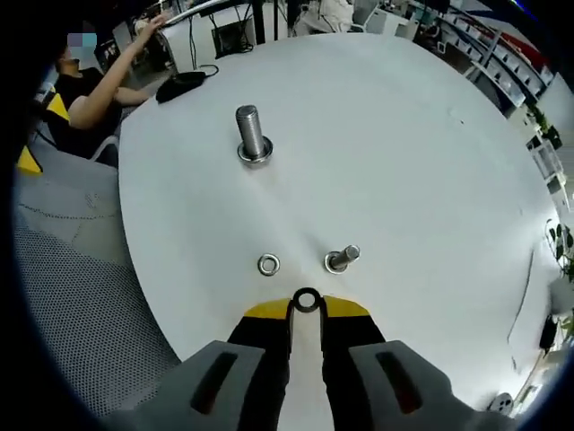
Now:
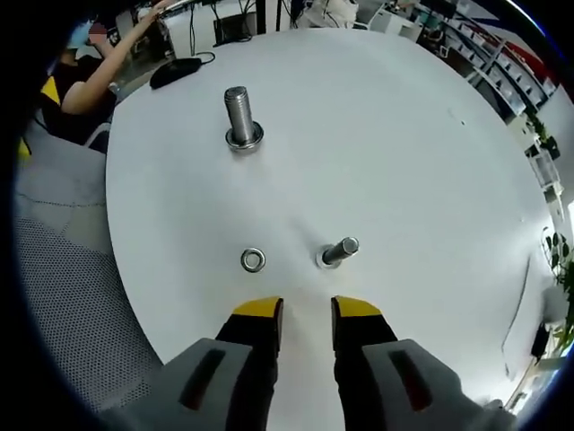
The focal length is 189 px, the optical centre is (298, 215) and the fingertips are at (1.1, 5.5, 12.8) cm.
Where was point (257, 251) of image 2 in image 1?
[272, 256]
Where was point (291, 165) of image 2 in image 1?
[299, 176]
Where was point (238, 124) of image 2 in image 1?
[249, 139]
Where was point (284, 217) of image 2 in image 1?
[294, 226]
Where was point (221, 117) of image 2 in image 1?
[229, 130]
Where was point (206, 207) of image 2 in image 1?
[221, 218]
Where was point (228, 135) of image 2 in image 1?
[239, 149]
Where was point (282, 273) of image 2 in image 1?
[294, 277]
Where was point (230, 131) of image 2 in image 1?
[241, 146]
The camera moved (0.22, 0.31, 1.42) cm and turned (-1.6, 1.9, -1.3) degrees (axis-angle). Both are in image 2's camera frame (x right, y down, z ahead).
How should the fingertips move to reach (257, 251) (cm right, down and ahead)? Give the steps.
In image 1: (272, 256)
Lens distortion: small
Corrected for the turn = (272, 256) rotated by (1.6, -1.9, 1.3) degrees = (265, 250)
Disparity in x = 265 − 257 = 8 px, too small to triangulate
Estimated depth ≈ 14.3 cm
Right of the camera = (x − centre x) × depth / focal length = (257 − 298) × 14.3 / 189 = -3.1 cm
Down from the camera = (y − centre y) × depth / focal length = (251 − 215) × 14.3 / 189 = 2.7 cm
Offset = (right, down, depth) − fingertips = (-3.1, 2.7, 14.3) − (1.1, 5.5, 12.8) = (-4.2, -2.8, 1.5) cm
Between the fingers? no
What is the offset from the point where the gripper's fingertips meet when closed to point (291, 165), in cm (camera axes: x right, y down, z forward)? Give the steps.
In image 1: (299, 176)
Lens distortion: small
Corrected for the turn = (299, 176) rotated by (1.6, -1.9, 1.3) degrees = (294, 170)
Disparity in y = 170 − 165 = 5 px, too small to triangulate
Estimated depth ≈ 17.0 cm
Right of the camera = (x − centre x) × depth / focal length = (291 − 298) × 17.0 / 189 = -0.6 cm
Down from the camera = (y − centre y) × depth / focal length = (165 − 215) × 17.0 / 189 = -4.5 cm
Offset = (right, down, depth) − fingertips = (-0.6, -4.5, 17.0) − (1.1, 5.5, 12.8) = (-1.7, -10.0, 4.2) cm
Between the fingers? no
